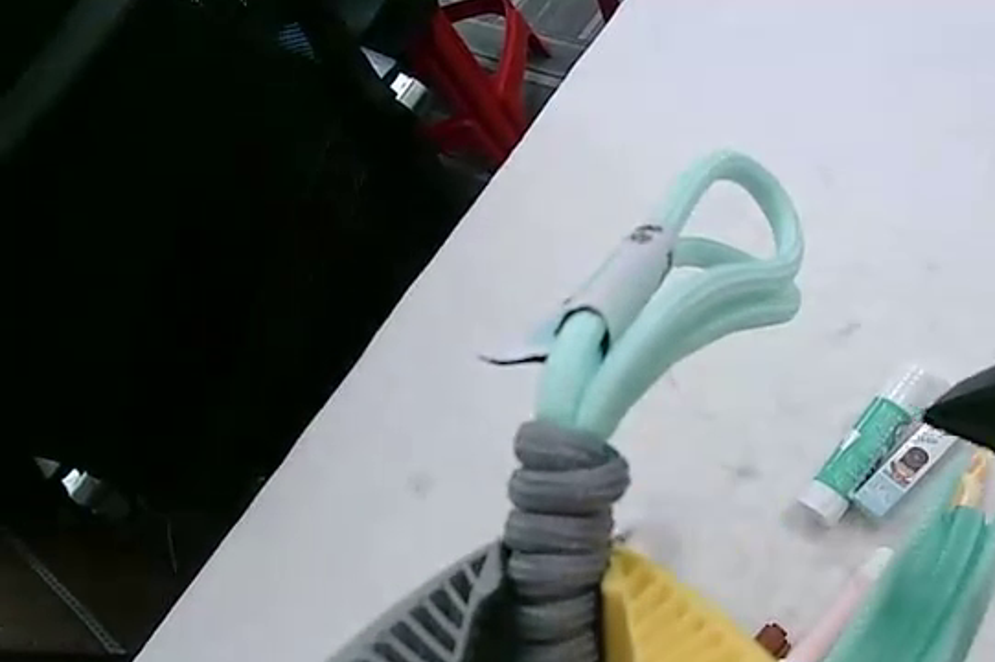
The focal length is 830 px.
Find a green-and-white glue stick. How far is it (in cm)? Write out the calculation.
Position in the image: (916, 388)
Edge pixels: (813, 511), (927, 372)
Size in the image = sqrt((927 - 813)^2 + (511 - 372)^2) = 180 px
True size ≈ 8.4 cm
Distance = focal length * true size / size in the image = 830 * 8.4 / 180 = 38.7 cm
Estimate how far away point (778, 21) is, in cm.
52.2
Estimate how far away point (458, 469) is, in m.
0.478
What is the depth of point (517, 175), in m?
0.557
